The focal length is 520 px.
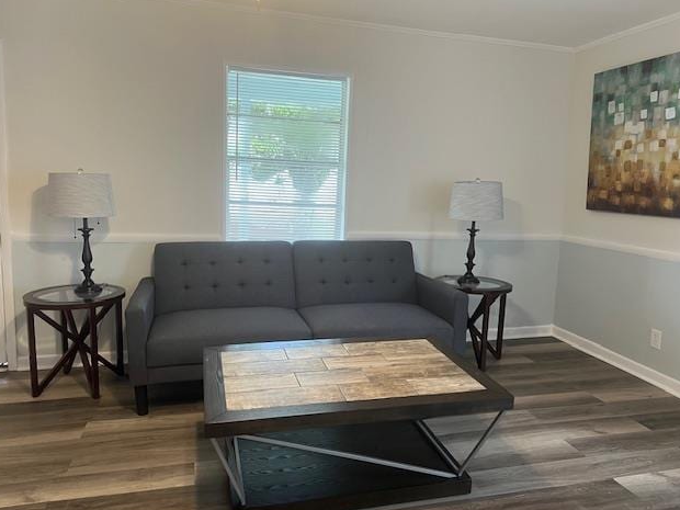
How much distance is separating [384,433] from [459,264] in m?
1.89

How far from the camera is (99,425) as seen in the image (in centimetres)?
259

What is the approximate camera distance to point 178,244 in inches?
129

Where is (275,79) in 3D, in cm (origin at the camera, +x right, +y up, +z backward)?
(-43, 119, -349)

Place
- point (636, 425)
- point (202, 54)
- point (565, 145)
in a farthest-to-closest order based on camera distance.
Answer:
point (565, 145) → point (202, 54) → point (636, 425)

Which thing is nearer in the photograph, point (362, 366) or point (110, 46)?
point (362, 366)

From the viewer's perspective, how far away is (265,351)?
238cm

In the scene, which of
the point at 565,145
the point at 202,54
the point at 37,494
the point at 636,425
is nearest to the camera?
the point at 37,494

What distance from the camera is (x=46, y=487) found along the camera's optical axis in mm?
2073

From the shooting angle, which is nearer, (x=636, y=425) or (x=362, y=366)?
(x=362, y=366)

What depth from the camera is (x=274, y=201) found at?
3603mm

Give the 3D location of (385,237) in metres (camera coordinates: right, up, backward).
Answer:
(0.33, 0.13, -3.80)

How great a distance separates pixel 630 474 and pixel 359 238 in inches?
84.9

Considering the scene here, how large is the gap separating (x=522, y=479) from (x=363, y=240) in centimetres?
193

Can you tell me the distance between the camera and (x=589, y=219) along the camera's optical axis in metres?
3.93

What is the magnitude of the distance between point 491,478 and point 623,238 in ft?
7.24

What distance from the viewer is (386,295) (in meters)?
3.56

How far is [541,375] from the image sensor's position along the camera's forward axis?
11.2ft

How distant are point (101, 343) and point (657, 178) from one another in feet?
12.3

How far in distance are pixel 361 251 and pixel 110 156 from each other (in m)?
1.73

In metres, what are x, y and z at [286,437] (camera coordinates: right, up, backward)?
(-0.25, -0.84, -2.38)

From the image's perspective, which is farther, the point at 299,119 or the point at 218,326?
the point at 299,119

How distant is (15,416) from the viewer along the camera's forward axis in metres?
2.64
